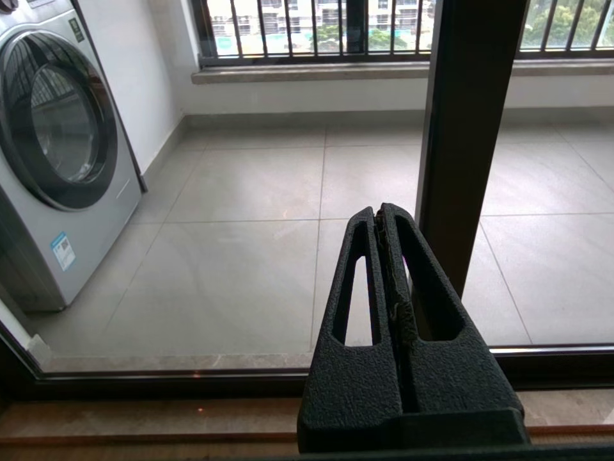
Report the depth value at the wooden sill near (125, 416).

995 mm, roughly.

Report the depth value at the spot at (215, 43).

2238 mm, roughly.

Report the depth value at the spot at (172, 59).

2110 mm, roughly.

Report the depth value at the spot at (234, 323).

1252 mm, roughly.

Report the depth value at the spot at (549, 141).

1913 mm, roughly.

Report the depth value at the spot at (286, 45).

2248 mm, roughly.

